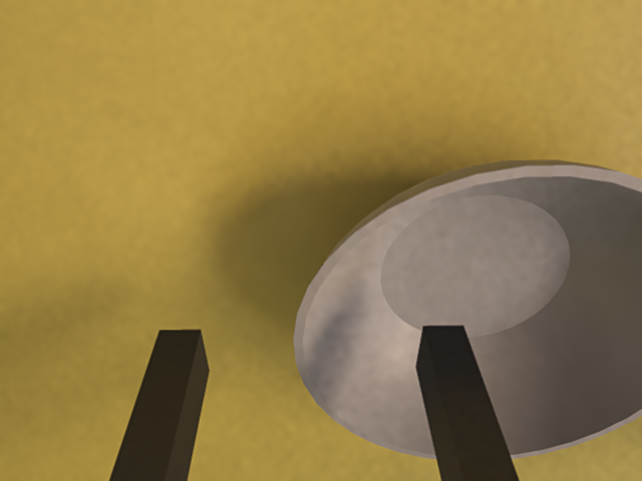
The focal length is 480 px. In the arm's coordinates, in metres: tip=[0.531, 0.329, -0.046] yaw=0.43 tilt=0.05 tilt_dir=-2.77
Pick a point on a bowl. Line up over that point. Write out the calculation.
Bowl: at (511, 294)
Spot straight below the gripper: (313, 327)
Error right in the picture ≈ 0.077 m
Error up in the picture ≈ -0.009 m (measured parallel to the ground, though from here the point appears above the landing spot)
Picture right, in the arm's axes = (cos(yaw), sin(yaw)) = (cos(0.43), sin(0.43)) = (0.909, 0.417)
Picture up, in the arm's axes = (-sin(yaw), cos(yaw)) = (-0.417, 0.909)
Move = error right × picture right + error up × picture up = 0.077 × (0.909, 0.417) + (-0.009) × (-0.417, 0.909) = (0.074, 0.024) m
New position = tip + move = (0.531, 0.329) + (0.074, 0.024) = (0.605, 0.353) m
Distance to move = √(0.074² + 0.024²) = 0.078 m
Lined up to begin with (within 0.02 m)? 0.078 ≥ 0.02, so no
